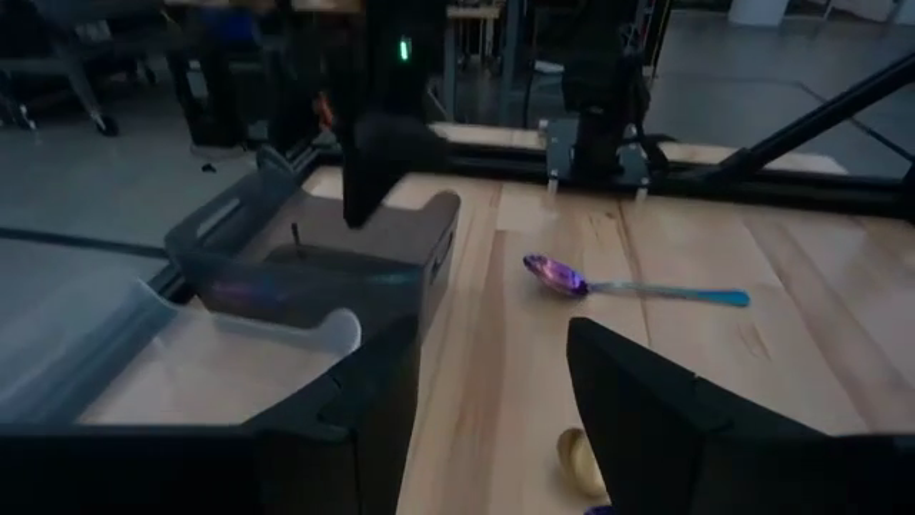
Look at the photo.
<question>am i left of the iridescent spoon
1. Yes
2. No</question>
<answer>1.</answer>
<question>Would a 10 centimetres advance of the TCP along its approach vector fall short of the iridescent spoon?
1. No
2. Yes</question>
<answer>2.</answer>
